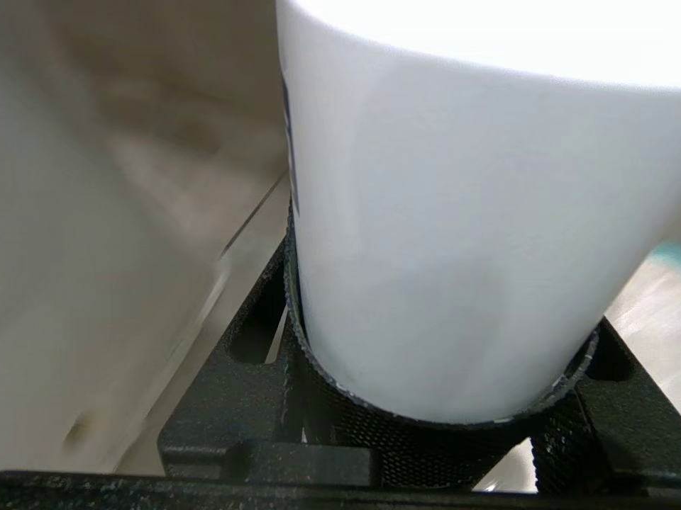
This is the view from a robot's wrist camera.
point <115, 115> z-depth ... 47.8cm.
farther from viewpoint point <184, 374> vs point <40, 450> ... Point <184, 374>.
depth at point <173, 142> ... 45.0cm.
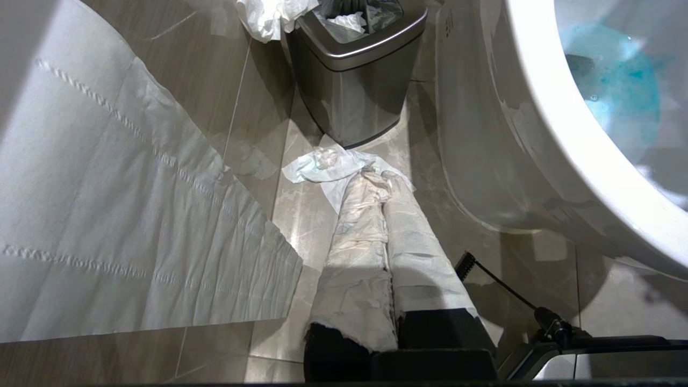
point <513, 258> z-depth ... 70.3cm.
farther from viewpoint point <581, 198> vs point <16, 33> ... Point <581, 198>.
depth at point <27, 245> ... 9.9cm.
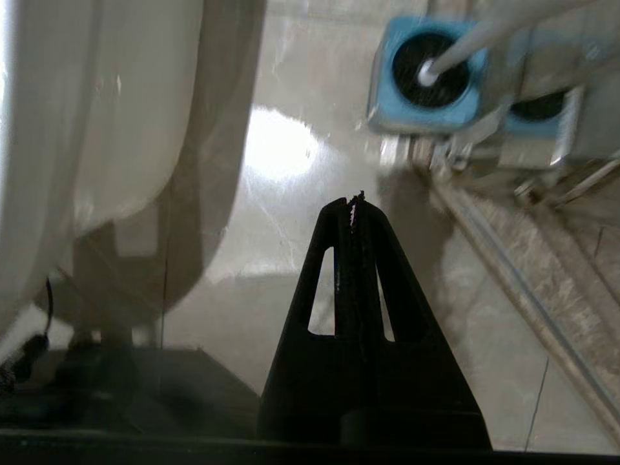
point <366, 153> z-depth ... 59.2cm.
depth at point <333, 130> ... 58.7cm.
